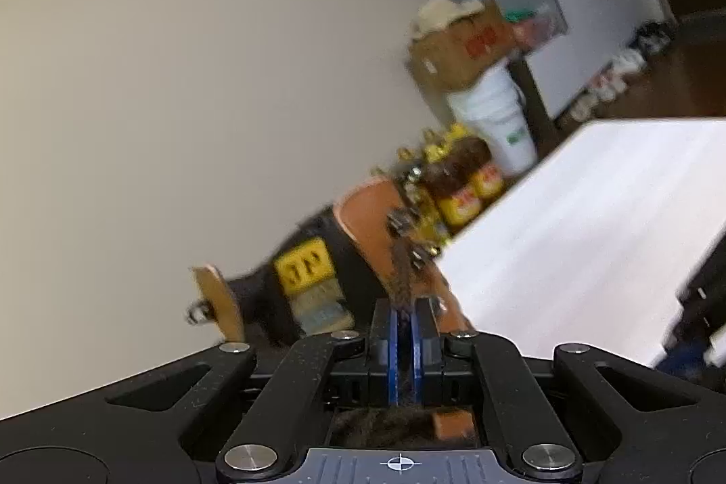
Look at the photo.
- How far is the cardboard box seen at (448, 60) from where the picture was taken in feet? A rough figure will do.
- roughly 7 feet
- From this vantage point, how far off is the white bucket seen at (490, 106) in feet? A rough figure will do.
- roughly 7 feet
